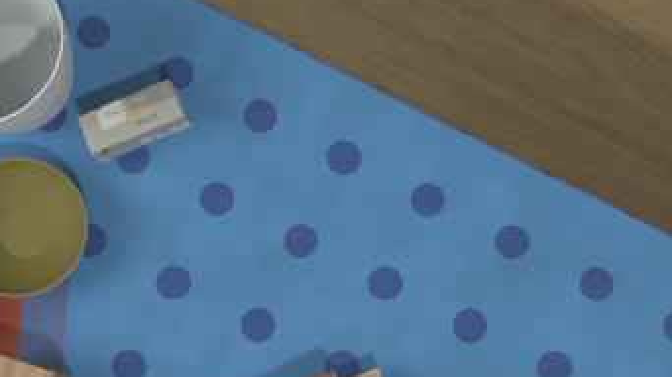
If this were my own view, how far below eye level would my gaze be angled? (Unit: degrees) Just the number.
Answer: 81
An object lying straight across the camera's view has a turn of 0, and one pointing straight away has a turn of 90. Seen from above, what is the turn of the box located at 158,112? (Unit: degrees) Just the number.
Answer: 23
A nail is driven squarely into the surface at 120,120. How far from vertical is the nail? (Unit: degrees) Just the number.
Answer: 0
